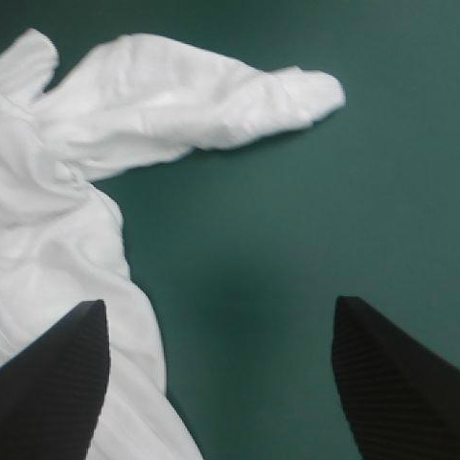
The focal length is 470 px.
Query: Could you estimate how far the sleeve seen at (146, 100) is from the fingertips of the gripper?
[A] 24.7 cm
[B] 14.7 cm
[C] 8.8 cm
Result: [A] 24.7 cm
